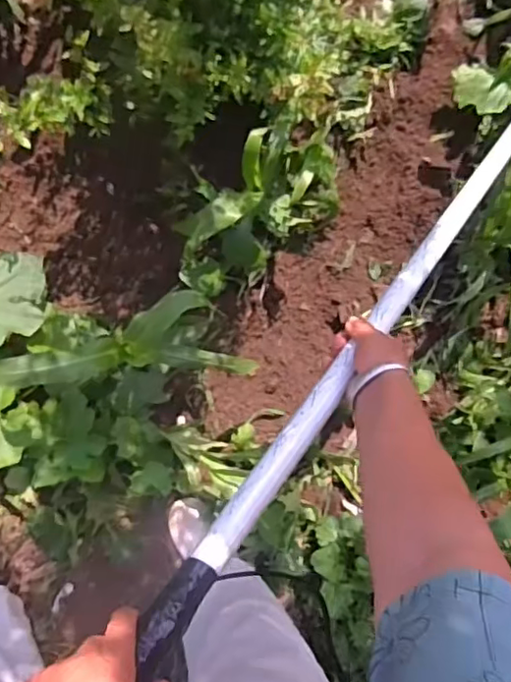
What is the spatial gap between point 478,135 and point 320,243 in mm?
388

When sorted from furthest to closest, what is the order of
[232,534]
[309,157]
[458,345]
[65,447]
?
1. [458,345]
2. [309,157]
3. [65,447]
4. [232,534]

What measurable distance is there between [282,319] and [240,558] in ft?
1.517

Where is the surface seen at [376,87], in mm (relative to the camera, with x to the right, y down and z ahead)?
(235, -486, 1198)

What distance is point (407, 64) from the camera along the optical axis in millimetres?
1233

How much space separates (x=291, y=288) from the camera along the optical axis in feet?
3.908

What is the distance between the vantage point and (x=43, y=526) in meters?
1.006

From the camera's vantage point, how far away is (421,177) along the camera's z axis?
1228mm

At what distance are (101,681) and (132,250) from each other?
0.887 meters

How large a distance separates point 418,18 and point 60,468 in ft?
3.433

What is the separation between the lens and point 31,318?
0.933m

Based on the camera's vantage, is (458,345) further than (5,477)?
Yes

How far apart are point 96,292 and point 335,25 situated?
0.590 metres

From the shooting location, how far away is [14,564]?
40.45 inches

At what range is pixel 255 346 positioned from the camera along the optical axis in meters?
1.172

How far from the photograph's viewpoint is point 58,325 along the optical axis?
1010mm

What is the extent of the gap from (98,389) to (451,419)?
67.1 cm

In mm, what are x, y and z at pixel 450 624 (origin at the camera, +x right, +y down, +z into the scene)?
(94, 137, 278)

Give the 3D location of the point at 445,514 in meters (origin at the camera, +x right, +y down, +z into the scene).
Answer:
(0.115, 0.105, 0.355)

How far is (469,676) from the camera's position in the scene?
246 millimetres

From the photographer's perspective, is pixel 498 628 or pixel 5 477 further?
pixel 5 477

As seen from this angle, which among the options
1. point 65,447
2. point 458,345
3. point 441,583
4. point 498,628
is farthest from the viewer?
point 458,345
